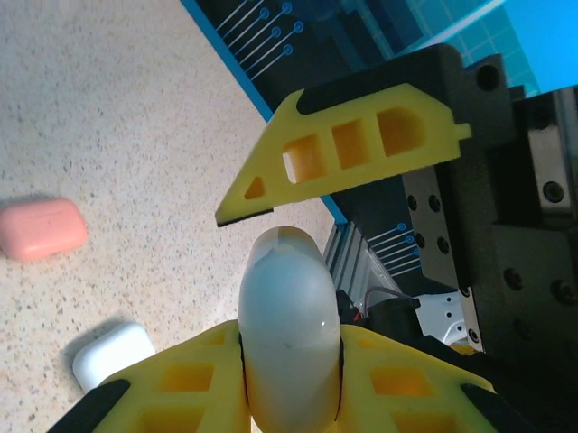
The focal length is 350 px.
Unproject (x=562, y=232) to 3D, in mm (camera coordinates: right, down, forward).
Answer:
(67, 4, 85)

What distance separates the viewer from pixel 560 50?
533 millimetres

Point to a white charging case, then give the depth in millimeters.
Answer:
[112,355], 266 millimeters

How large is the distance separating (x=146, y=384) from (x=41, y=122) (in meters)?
0.342

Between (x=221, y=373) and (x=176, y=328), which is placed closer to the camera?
(x=221, y=373)

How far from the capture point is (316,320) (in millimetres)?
73

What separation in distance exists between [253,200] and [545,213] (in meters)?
0.081

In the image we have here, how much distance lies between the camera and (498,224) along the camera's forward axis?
0.106 m

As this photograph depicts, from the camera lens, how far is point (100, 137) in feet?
1.181

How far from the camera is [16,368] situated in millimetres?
234

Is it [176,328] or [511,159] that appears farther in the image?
[176,328]

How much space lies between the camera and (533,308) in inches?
3.95

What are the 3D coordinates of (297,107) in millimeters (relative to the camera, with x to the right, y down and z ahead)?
(2, -26, 84)

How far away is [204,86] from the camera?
54.5 cm

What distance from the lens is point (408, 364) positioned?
0.234 feet

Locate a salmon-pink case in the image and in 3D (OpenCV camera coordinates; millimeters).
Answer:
[41, 228], at (-186, 10, 261)

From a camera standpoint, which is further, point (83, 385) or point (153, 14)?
point (153, 14)

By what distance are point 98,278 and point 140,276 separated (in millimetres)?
39

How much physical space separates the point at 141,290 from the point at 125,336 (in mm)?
56
